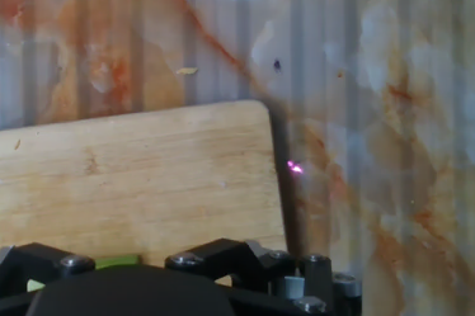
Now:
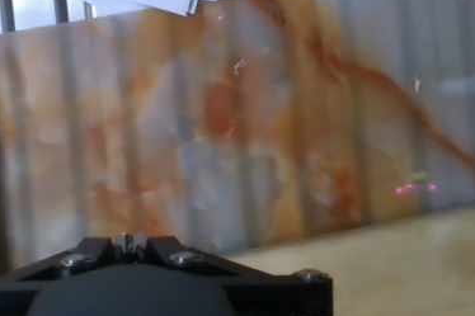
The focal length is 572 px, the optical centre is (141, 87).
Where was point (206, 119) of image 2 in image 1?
out of view
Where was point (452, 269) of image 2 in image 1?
[202, 154]
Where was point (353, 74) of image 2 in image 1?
out of view
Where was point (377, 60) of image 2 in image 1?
out of view
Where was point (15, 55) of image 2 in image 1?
out of view
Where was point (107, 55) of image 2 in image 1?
out of view
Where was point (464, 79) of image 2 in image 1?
out of view
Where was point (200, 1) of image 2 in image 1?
out of view
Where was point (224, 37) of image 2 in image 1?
out of view
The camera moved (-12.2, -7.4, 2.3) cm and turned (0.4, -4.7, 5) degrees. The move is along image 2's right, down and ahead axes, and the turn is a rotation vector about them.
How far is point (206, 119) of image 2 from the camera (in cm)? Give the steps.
Same point in image 1: out of view, so can't triangulate
Estimated depth ≈ 40.4 cm
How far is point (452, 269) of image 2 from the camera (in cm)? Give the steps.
Same point in image 1: (202, 154)
Lens distortion: small
Without the rotation = (202, 154) rotated by (-0.4, 4.7, -5) degrees = (256, 151)
Shift in x = 256 − 452 = -196 px
Pixels from centre = 256 − 141 = 115 px
Depth = (focal length × move right − pixels from centre × move ahead) / shift = (572 × (-12.2) − 115 × 2.3) / (-196) = (-6978.4 − 264.5) / (-196) = -7242.9 / (-196) = 37.0 cm
